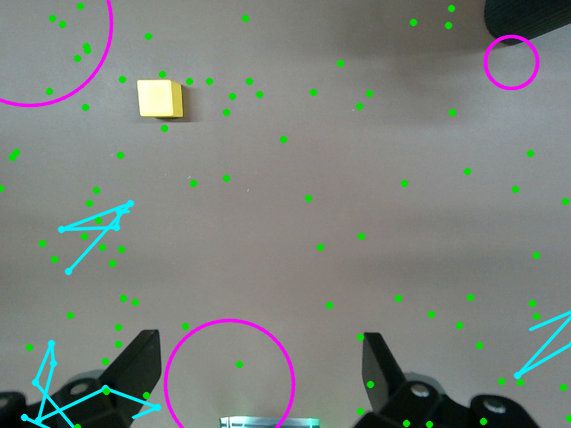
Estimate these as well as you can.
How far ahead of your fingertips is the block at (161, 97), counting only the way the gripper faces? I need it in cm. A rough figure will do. 35 cm.
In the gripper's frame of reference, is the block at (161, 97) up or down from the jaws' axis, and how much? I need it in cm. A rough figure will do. Up 19 cm.
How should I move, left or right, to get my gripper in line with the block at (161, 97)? Left.
